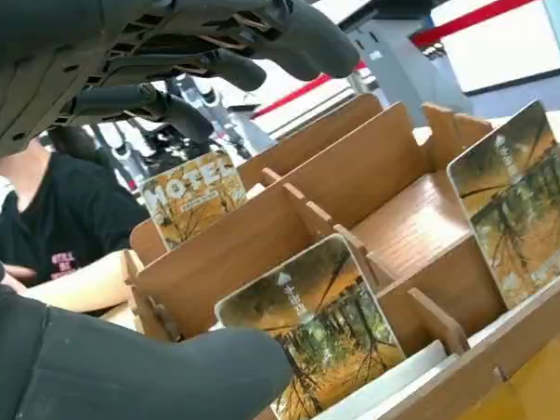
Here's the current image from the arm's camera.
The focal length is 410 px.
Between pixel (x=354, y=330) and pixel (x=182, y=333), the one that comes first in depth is pixel (x=354, y=330).
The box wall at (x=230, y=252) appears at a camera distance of 23 cm.
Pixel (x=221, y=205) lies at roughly 23 cm from the camera.
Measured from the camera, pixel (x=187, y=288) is 22 cm away.
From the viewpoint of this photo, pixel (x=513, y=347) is 14 cm away.
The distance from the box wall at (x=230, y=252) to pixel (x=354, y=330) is 9 cm.
